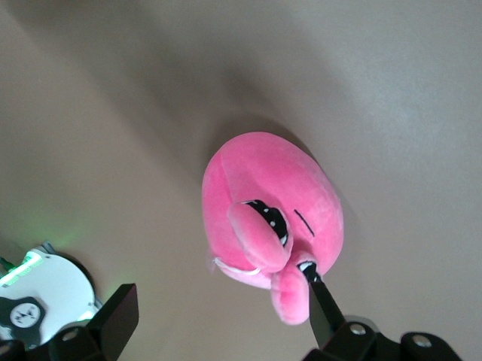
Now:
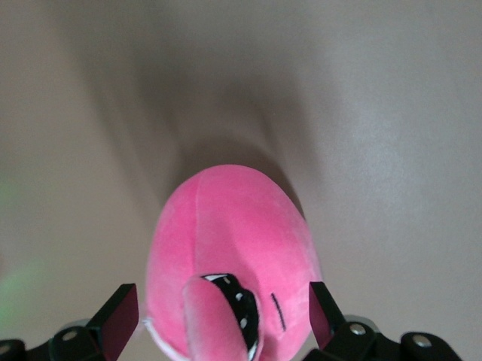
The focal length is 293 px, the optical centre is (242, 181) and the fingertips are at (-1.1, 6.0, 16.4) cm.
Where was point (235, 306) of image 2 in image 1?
[265, 215]
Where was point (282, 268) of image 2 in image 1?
[297, 190]
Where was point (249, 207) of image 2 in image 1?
[261, 155]
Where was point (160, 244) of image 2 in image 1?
[207, 204]
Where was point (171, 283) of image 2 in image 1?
[222, 225]
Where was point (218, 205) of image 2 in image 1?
[238, 162]
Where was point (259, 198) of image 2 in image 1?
[266, 148]
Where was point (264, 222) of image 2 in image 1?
[274, 162]
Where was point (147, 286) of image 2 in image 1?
[208, 237]
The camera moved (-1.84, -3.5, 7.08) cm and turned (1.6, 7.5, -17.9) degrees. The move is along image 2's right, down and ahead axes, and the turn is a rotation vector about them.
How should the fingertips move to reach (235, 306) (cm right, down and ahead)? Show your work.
In image 1: (265, 215)
Lens distortion: small
Without the rotation = (265, 215) rotated by (-1.6, -7.5, 17.9) degrees = (214, 223)
Disparity in y = 223 − 306 = -83 px
Pixels from centre = 223 − 181 = 42 px
Depth = (focal length × move down − pixels from centre × move ahead) / disparity = (293 × (-3.5) − 42 × 7.08) / (-83) = (-1025.5 − 297.36) / (-83) = -1322.86 / (-83) = 15.9 cm
Right of the camera = (x − centre x) × depth / focal length = (235 − 242) × 15.9 / 293 = -0.4 cm
Down from the camera = (y − centre y) × depth / focal length = (306 − 181) × 15.9 / 293 = 6.8 cm
From the fingertips = (right, down, depth) − fingertips = (-0.4, 6.8, 15.9) − (-1.1, 6.0, 16.4) = (0.7, 0.8, -0.5) cm
Is that point where the fingertips would close? yes
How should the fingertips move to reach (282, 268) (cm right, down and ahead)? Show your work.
In image 1: (297, 190)
Lens distortion: small
Without the rotation = (297, 190) rotated by (-1.6, -7.5, 17.9) degrees = (252, 208)
Disparity in y = 208 − 268 = -60 px
Pixels from centre = 208 − 181 = 27 px
Depth = (focal length × move down − pixels from centre × move ahead) / disparity = (293 × (-3.5) − 27 × 7.08) / (-60) = (-1025.5 − 191.16) / (-60) = -1216.66 / (-60) = 20.3 cm
Right of the camera = (x − centre x) × depth / focal length = (282 − 242) × 20.3 / 293 = 2.8 cm
Down from the camera = (y − centre y) × depth / focal length = (268 − 181) × 20.3 / 293 = 6.0 cm
From the fingertips = (right, down, depth) − fingertips = (2.8, 6.0, 20.3) − (-1.1, 6.0, 16.4) = (3.9, 0.0, 3.9) cm
Is that point where the fingertips would close? no
